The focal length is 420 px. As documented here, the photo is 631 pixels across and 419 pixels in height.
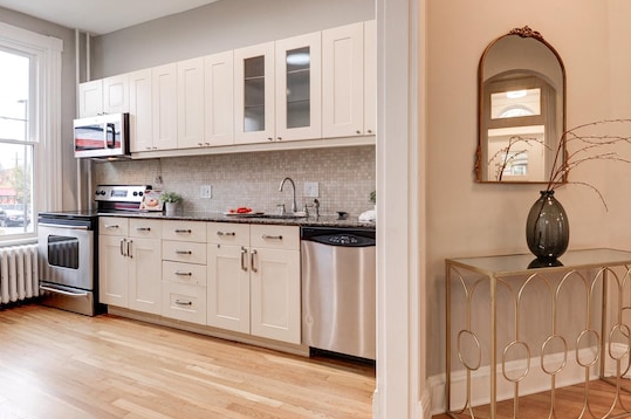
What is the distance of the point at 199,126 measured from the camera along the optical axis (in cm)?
353

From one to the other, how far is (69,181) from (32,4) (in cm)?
173

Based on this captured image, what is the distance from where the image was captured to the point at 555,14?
2265mm

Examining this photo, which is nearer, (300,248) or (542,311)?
(542,311)

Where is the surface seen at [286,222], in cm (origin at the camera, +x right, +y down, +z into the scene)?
(-19, 9, 276)

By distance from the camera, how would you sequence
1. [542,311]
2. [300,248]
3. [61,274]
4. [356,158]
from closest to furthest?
[542,311] → [300,248] → [356,158] → [61,274]

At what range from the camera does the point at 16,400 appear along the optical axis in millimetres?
2132

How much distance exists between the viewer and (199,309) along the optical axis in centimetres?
316

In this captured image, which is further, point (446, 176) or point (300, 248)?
point (300, 248)

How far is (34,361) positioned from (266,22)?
3.02 m

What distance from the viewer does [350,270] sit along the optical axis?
8.31 feet

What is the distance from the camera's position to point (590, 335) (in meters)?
2.38

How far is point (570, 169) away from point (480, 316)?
3.11 feet

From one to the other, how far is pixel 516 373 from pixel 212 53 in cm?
344

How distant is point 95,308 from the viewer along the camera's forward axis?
12.1ft

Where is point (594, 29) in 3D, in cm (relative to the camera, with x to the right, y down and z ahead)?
(156, -101, 237)

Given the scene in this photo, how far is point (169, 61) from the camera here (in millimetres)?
4085

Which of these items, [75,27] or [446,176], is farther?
[75,27]

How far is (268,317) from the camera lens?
285cm

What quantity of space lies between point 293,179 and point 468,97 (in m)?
1.71

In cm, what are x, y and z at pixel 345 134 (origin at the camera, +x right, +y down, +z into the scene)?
(21, -52, 288)

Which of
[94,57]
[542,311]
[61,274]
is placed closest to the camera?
[542,311]

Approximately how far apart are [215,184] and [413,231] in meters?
2.48
